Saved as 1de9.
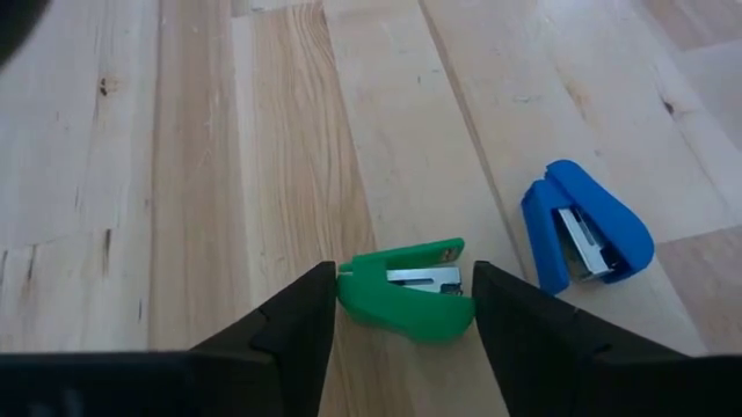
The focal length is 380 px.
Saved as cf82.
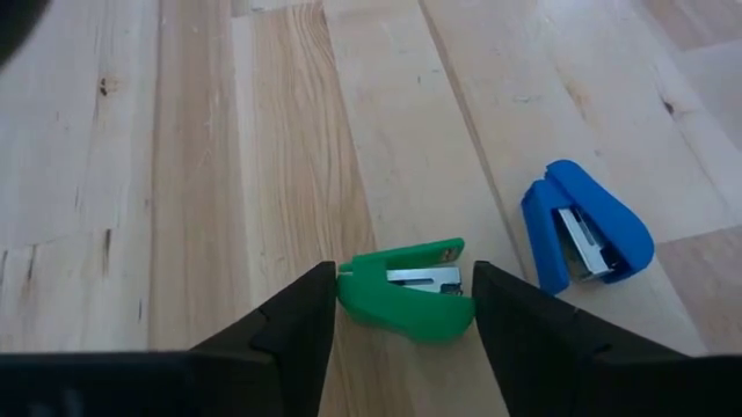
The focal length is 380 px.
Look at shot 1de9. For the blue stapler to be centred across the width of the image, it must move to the left.
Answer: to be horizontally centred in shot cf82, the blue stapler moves left.
